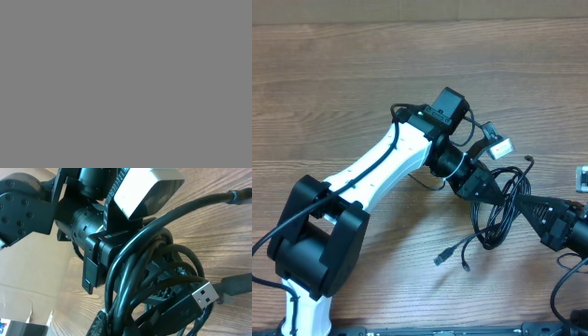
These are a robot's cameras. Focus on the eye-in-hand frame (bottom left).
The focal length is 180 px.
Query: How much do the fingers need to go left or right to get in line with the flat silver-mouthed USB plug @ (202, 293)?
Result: Probably 6.4 cm right.
